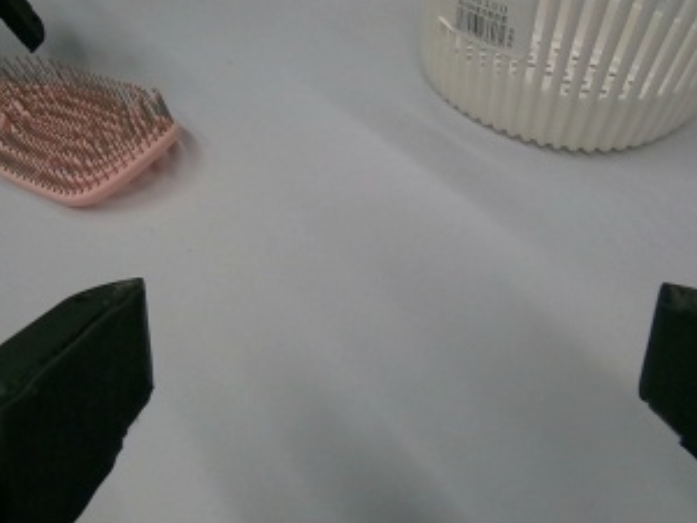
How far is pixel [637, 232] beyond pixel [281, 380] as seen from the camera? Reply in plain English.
Relative to pixel [281, 380], pixel [637, 232] is further back by 2.8 centimetres.
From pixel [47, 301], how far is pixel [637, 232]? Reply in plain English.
The actual distance between pixel [47, 301] and pixel [637, 232] is close to 24.4 centimetres.
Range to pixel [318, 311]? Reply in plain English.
Along the camera's viewing axis, pixel [318, 311] is 19.3 centimetres out.
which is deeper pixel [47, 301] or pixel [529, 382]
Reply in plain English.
For pixel [47, 301] versus pixel [529, 382], the deeper object is pixel [47, 301].
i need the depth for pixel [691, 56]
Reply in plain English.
Pixel [691, 56] has a depth from the camera of 20.0 centimetres.
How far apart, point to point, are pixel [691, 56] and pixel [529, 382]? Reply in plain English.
A straight line from pixel [691, 56] to pixel [529, 382] would be 14.8 centimetres long.
